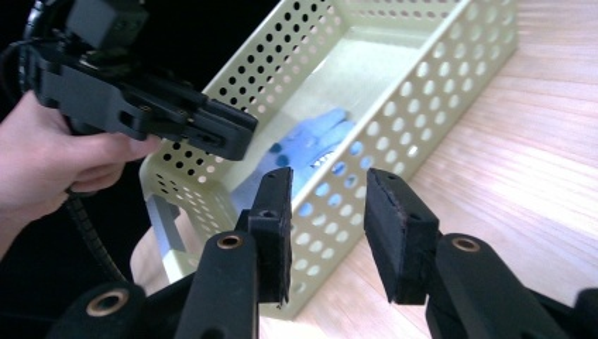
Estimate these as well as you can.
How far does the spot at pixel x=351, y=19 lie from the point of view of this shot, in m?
~0.348 metres
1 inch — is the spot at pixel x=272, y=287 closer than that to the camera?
no
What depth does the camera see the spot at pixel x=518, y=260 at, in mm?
~163 millimetres
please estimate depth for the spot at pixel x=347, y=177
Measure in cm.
~17.8 centimetres
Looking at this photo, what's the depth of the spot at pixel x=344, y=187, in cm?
~18.1 centimetres
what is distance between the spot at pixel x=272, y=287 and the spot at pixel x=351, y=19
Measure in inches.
~13.6 inches
